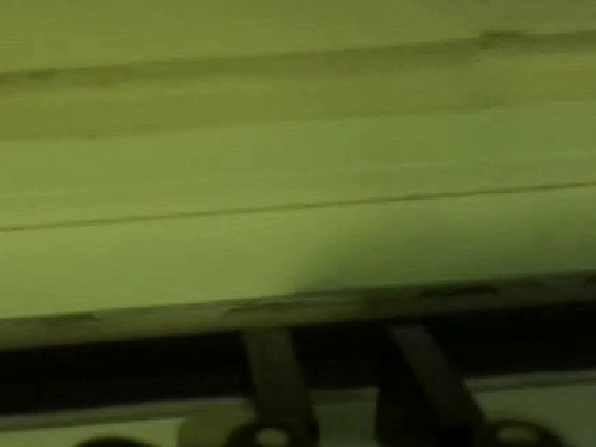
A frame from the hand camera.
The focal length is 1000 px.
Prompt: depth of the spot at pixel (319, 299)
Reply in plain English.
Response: Approximately 7.1 inches.

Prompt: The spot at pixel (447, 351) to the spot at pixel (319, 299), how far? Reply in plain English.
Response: Close to 0.9 inches.

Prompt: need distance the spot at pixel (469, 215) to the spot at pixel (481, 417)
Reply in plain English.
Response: Straight line: 1.9 inches.

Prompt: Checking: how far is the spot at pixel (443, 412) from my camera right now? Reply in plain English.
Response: The camera is 5.6 inches from the spot at pixel (443, 412).

